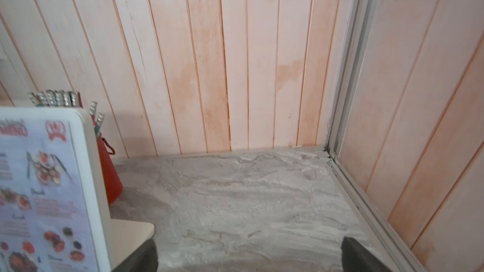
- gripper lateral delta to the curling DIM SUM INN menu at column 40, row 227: left by 248 mm
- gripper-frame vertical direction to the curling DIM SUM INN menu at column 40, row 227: down
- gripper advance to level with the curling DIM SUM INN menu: 91 mm
